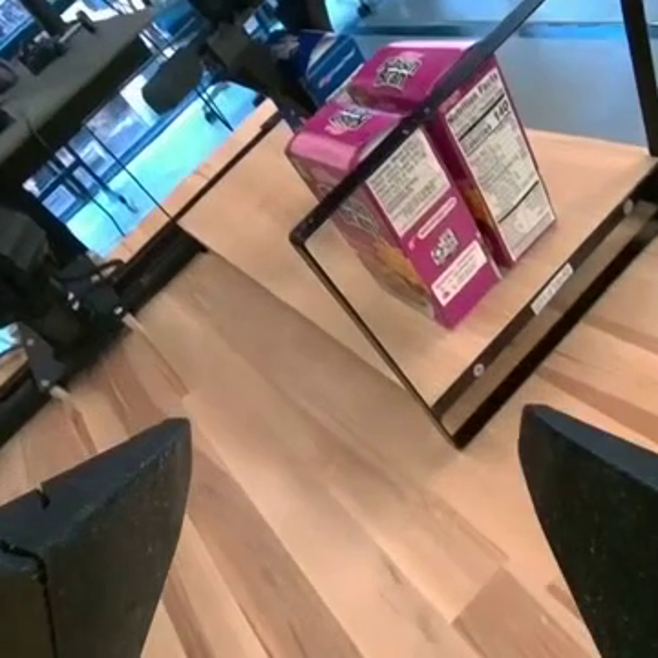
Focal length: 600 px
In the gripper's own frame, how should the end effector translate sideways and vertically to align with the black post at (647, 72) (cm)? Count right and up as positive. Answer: [16.8, 7.3]
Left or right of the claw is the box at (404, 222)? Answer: right
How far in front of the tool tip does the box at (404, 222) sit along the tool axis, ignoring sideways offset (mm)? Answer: 192
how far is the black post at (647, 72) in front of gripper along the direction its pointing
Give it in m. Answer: 0.231
